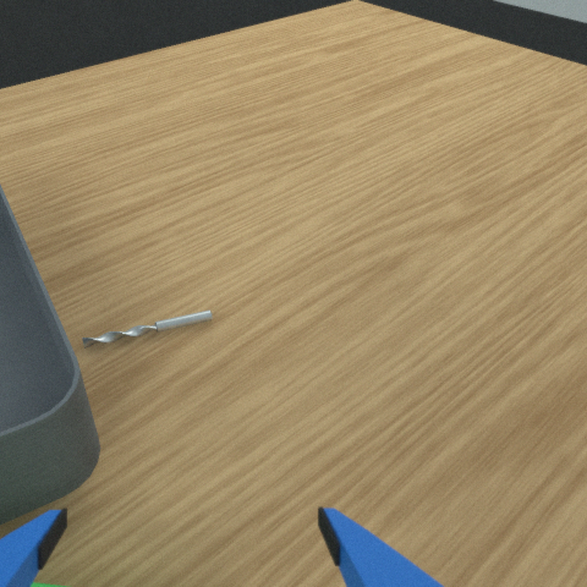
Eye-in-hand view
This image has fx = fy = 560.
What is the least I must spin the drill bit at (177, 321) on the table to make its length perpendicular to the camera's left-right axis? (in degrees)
64

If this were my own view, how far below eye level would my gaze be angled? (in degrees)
41

